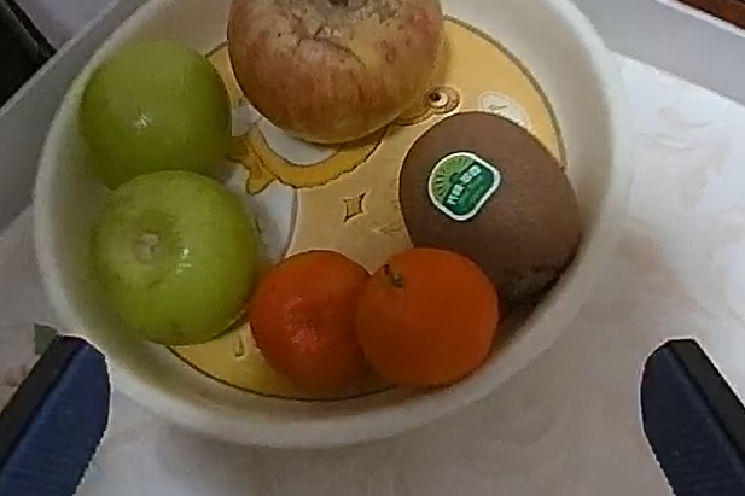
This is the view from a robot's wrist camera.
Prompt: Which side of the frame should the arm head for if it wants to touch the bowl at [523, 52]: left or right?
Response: Right

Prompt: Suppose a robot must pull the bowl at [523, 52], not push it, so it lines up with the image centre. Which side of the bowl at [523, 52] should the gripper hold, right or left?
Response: Left

